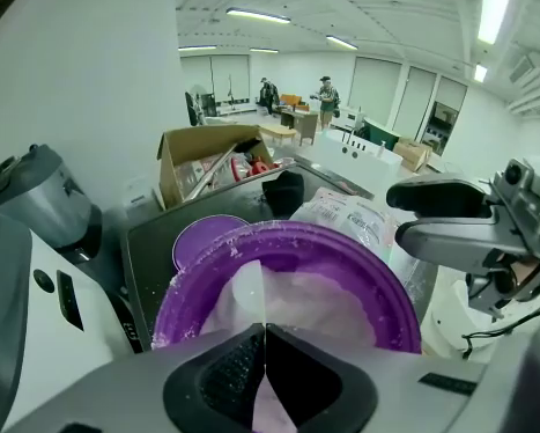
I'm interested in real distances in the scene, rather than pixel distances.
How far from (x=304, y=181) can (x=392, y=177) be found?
2.79m

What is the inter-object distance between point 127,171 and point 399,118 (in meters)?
6.03

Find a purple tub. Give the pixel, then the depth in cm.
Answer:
(359, 278), 13.6 cm

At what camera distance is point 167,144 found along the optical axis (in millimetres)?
656

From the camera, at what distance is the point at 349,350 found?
64 mm

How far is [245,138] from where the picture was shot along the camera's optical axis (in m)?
0.98

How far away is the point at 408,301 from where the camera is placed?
0.10 metres

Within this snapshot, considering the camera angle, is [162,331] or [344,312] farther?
[344,312]

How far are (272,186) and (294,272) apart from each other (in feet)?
1.11

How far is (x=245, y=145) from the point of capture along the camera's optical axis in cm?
99.9

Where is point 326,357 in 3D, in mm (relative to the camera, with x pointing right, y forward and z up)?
(26, 60, -60)

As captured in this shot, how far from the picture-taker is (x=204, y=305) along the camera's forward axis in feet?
0.44

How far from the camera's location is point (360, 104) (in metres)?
4.61

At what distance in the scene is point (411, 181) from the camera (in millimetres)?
145

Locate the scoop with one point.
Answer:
[235,285]

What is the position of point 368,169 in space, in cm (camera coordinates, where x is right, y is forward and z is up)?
(150.6, 251.5, 74.4)

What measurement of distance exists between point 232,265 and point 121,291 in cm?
92.4

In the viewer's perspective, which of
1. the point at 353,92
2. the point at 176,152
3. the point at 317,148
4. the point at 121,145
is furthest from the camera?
the point at 353,92

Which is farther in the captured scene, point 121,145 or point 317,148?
point 317,148
